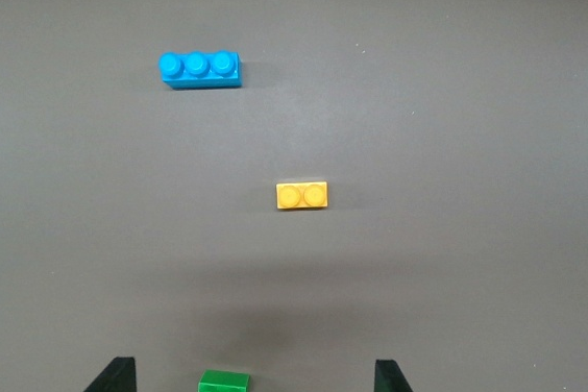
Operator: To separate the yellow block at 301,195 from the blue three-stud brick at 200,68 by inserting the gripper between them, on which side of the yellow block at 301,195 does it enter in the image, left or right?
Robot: left
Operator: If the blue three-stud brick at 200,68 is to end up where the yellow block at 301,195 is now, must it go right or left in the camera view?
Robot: right
